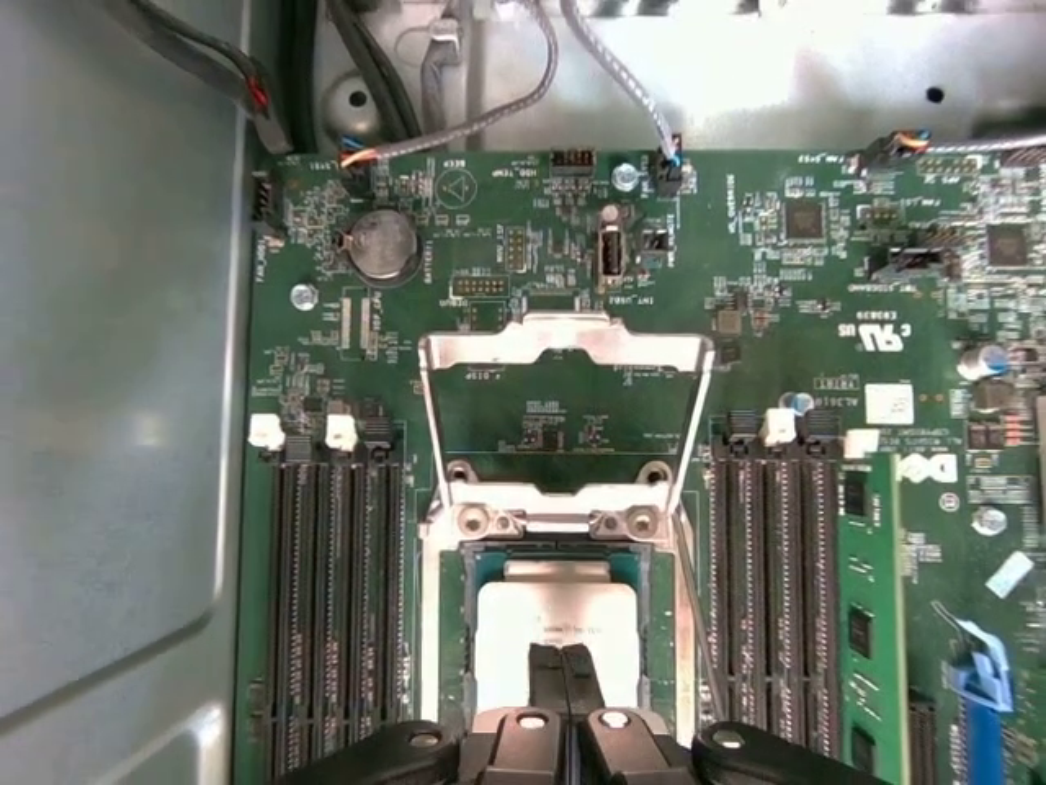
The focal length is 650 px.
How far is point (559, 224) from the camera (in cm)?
19.0
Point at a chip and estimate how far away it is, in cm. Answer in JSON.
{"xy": [1007, 241], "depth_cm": 18.4}
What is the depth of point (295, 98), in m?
0.21
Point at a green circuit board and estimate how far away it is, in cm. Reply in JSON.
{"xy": [844, 287], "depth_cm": 18.6}
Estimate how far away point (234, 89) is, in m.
0.16
